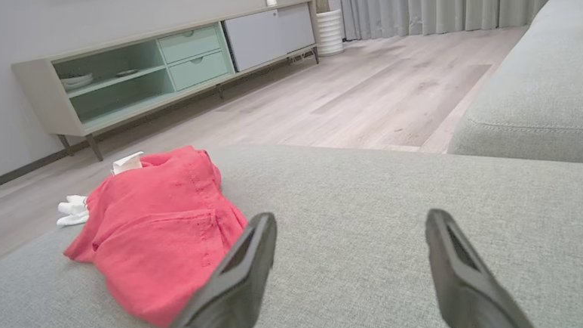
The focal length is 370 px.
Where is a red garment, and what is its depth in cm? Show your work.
Location: (162, 228)
Edges: (107, 284), (212, 164)
Span in the image = √((212 - 107)² + (284 - 164)²) = 159 px
Real span ≈ 13.3 cm
Depth = focal length · real span / span in the image = 370 · 13.3 / 159 = 30.9 cm
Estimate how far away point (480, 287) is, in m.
0.08
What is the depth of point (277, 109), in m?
2.10
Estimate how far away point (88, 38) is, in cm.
199.4
